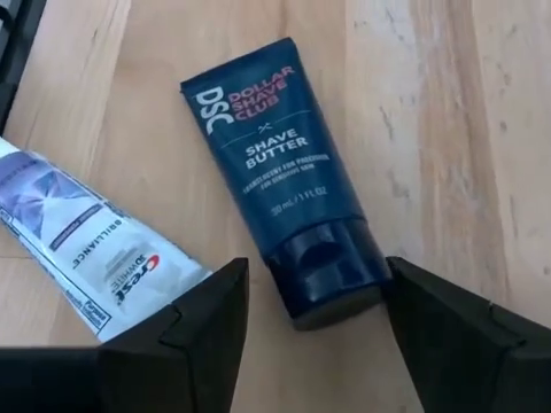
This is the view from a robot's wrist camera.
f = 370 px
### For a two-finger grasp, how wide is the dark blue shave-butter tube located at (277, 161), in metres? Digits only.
0.03

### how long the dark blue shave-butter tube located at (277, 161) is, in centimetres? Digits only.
9

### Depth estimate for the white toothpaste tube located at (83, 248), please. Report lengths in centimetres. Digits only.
11

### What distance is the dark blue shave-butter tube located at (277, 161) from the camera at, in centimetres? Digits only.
10

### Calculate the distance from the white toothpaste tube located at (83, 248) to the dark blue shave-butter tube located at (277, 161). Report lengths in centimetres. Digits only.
6

